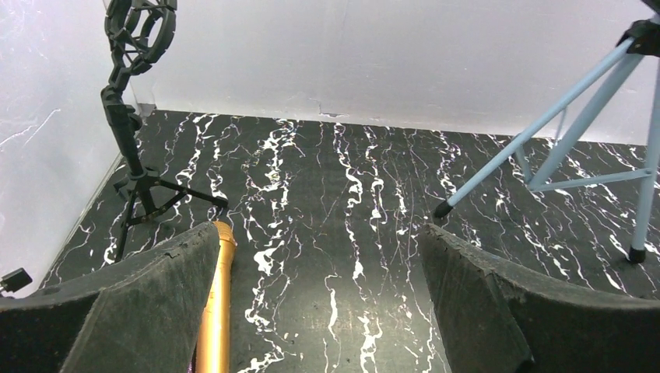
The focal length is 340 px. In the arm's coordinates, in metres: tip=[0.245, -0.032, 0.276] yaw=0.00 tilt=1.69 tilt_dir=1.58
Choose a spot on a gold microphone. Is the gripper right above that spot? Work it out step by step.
Gold microphone: pixel (212, 359)
Where the gripper would land: below the image
Offset right in the image ≈ -0.082 m
Offset up in the image ≈ 0.027 m
Image right, in the arm's axes = (cos(yaw), sin(yaw)) = (cos(0.00), sin(0.00)) = (1.000, 0.000)
Image up, in the arm's axes = (-sin(yaw), cos(yaw)) = (0.000, 1.000)
Move = offset right × image right + offset up × image up = -0.082 × (1.000, 0.000) + 0.027 × (0.000, 1.000) = (-0.082, 0.027) m
New position = tip + move = (0.245, -0.032) + (-0.082, 0.027) = (0.163, -0.005) m
Distance to move = √((-0.082)² + 0.027²) = 0.086 m
Lined up (within 0.02 m)? 0.086 ≥ 0.02, so no
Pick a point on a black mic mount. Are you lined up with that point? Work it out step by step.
Black mic mount: pixel (136, 50)
Where the gripper would land: below the image
Offset right in the image ≈ -0.180 m
Offset up in the image ≈ 0.238 m
Image right, in the arm's axes = (cos(yaw), sin(yaw)) = (cos(0.00), sin(0.00)) = (1.000, 0.000)
Image up, in the arm's axes = (-sin(yaw), cos(yaw)) = (0.000, 1.000)
Move = offset right × image right + offset up × image up = -0.180 × (1.000, 0.000) + 0.238 × (0.000, 1.000) = (-0.180, 0.238) m
New position = tip + move = (0.245, -0.032) + (-0.180, 0.238) = (0.065, 0.206) m
Distance to move = √((-0.180)² + 0.238²) = 0.298 m
Lined up (within 0.02 m)? 0.298 ≥ 0.02, so no
